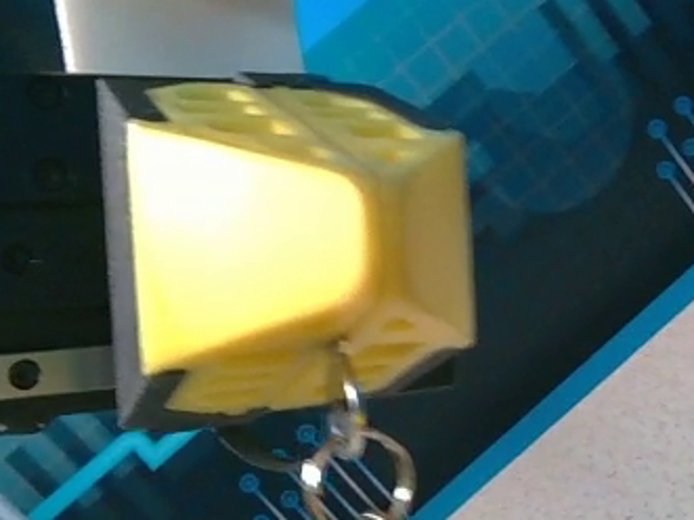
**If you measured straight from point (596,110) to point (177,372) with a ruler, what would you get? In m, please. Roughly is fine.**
approximately 0.77 m

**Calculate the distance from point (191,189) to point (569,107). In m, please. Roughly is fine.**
approximately 0.75 m

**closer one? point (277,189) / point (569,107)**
point (277,189)

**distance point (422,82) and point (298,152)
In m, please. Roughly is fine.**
approximately 0.71 m

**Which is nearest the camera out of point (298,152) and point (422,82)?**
point (298,152)

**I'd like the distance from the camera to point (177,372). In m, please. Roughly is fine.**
approximately 0.11 m

